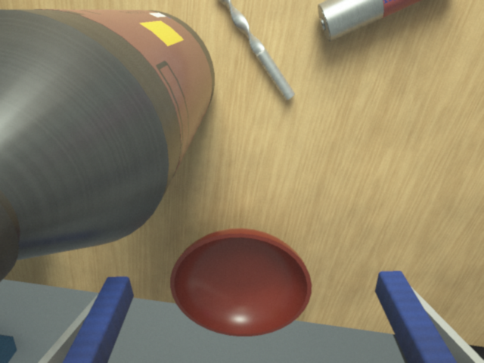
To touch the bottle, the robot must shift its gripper 3.6 centimeters left, 5.4 centimeters up and 0.8 centimeters back.
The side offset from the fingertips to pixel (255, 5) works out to 0.3 centimeters right.
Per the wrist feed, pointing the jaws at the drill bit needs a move up.
